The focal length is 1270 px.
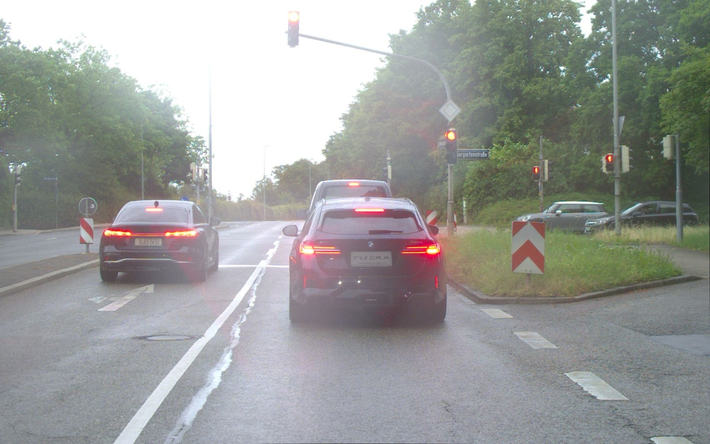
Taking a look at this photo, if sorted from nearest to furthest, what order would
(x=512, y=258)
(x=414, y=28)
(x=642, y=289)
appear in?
(x=642, y=289) → (x=512, y=258) → (x=414, y=28)

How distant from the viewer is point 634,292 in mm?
19262

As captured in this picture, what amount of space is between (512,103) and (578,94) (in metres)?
3.56

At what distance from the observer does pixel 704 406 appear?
9642mm

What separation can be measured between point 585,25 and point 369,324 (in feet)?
192

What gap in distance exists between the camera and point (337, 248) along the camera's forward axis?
14.4 meters

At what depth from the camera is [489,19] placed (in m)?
71.8

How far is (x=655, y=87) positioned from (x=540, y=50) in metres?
15.0

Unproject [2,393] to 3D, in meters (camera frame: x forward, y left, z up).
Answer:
(9.90, 2.73, -1.36)

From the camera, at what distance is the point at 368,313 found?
47.5 ft

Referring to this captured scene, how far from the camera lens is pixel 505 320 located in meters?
15.5

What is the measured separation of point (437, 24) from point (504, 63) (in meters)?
6.69

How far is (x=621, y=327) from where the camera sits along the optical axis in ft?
48.6

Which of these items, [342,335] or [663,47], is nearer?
[342,335]

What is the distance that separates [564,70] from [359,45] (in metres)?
44.0

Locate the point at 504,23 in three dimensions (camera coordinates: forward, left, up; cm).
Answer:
(7019, -839, 1069)

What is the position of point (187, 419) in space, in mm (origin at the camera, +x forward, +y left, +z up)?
(8743, 1141, -1384)

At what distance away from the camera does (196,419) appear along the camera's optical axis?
28.7 ft

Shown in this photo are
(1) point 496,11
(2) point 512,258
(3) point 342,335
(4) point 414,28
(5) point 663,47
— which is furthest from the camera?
(4) point 414,28

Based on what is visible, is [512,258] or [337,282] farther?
[512,258]

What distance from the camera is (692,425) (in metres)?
8.81

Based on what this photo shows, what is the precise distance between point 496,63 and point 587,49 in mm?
9220

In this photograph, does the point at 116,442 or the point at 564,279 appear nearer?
the point at 116,442
